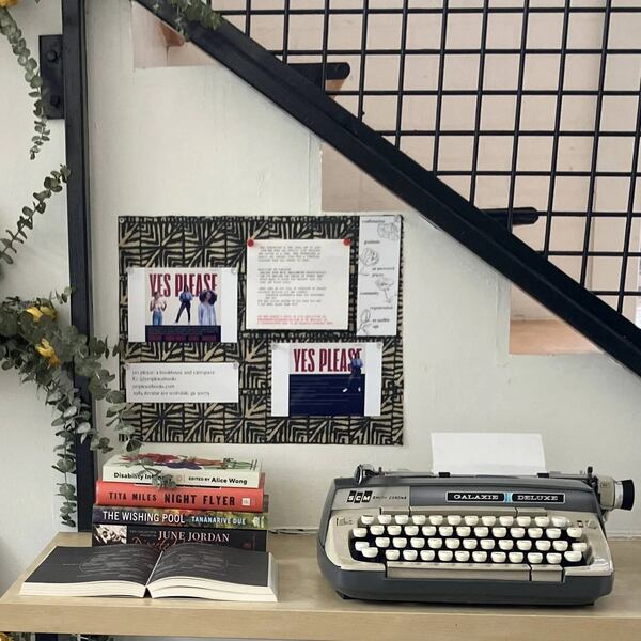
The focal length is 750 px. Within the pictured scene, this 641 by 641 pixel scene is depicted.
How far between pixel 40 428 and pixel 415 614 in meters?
0.83

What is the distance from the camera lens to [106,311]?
149cm

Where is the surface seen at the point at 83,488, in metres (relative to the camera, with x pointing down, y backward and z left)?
(0.33, -1.48, 0.47)

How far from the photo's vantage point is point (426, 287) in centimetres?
146

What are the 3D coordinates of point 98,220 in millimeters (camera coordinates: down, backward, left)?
(-195, -1460, 433)

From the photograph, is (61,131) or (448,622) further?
(61,131)

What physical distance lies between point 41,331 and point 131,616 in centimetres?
53

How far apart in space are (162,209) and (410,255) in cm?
49

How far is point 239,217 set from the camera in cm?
145

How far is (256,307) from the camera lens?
147 cm

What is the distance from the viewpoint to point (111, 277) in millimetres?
1474

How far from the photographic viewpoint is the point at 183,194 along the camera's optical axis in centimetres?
145

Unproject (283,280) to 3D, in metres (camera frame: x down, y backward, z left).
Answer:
(-0.08, -1.46, 0.07)

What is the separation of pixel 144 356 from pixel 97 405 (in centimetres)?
14

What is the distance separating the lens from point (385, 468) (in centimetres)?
151

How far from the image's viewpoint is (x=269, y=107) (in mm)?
1423

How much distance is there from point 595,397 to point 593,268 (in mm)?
717

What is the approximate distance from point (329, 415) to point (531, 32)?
126 centimetres

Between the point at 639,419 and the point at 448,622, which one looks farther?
the point at 639,419

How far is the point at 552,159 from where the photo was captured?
137 centimetres

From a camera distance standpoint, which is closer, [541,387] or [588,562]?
[588,562]
